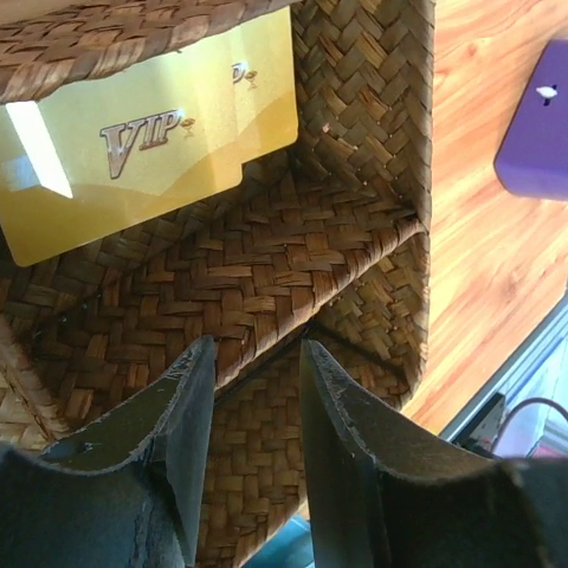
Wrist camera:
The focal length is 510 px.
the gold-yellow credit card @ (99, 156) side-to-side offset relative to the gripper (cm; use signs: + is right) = -4.7
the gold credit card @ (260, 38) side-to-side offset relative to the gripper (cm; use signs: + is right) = 0.1
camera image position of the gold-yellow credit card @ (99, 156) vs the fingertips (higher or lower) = higher
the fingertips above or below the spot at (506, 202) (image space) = below
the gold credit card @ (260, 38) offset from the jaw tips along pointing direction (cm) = 9.6
